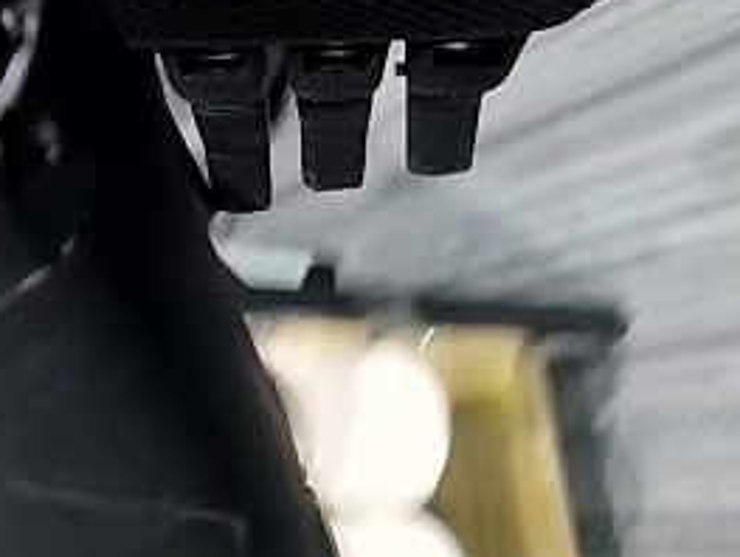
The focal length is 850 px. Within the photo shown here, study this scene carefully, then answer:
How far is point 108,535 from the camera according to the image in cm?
6.9

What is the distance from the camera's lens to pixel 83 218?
5.8 centimetres

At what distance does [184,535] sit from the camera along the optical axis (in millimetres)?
72

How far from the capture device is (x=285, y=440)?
82mm

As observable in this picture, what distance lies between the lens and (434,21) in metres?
0.073

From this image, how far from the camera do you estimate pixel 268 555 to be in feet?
0.255

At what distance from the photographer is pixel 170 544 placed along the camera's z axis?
7.2 cm

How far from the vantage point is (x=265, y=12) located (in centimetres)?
6.8

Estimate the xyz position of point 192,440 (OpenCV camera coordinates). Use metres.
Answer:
(-0.015, 0.013, 0.069)

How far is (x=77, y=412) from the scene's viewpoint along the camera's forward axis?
0.062 metres
